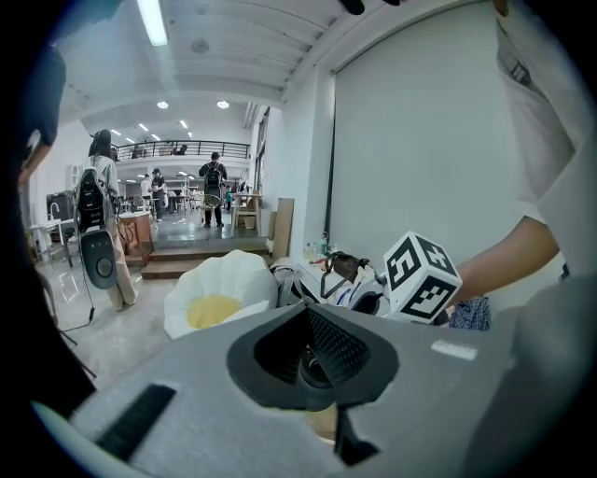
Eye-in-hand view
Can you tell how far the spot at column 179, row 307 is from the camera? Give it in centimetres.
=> 76.1cm
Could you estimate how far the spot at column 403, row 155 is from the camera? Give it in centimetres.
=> 72.7cm
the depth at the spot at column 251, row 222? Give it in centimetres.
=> 295.3cm
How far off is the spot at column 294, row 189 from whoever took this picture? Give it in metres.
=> 1.631m
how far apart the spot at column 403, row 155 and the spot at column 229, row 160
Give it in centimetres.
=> 669.8cm
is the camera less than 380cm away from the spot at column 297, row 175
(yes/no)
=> yes
